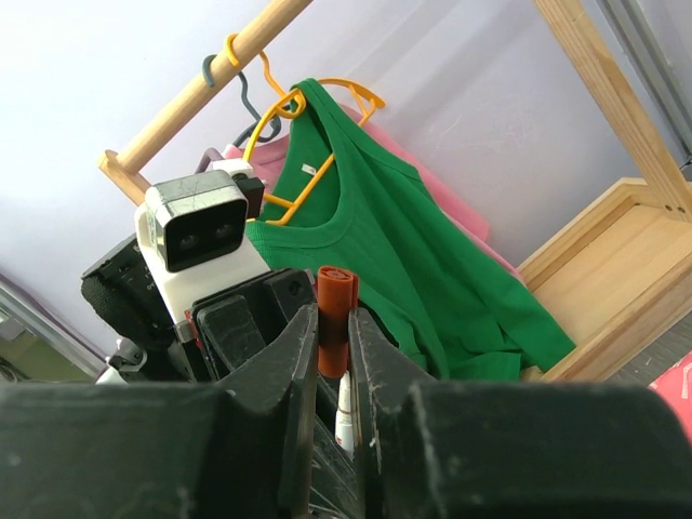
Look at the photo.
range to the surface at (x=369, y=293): 435 millimetres
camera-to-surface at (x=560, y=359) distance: 550 millimetres
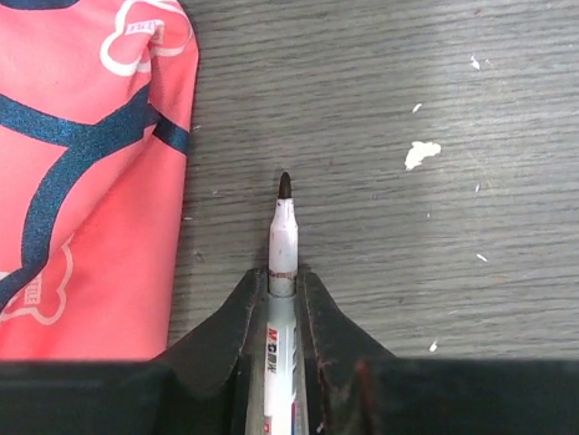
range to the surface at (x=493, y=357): 156 millimetres
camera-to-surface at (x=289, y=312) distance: 150 millimetres
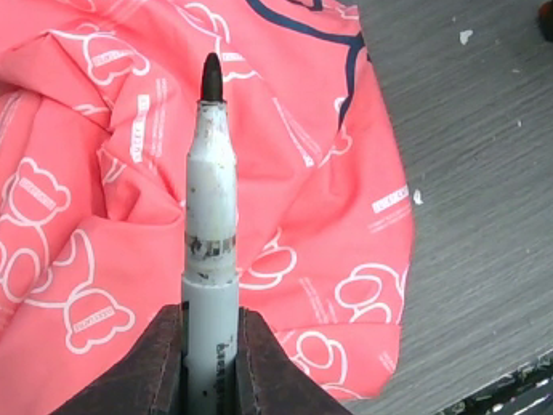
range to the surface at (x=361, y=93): 374 millimetres
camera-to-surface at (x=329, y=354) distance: 321 millimetres
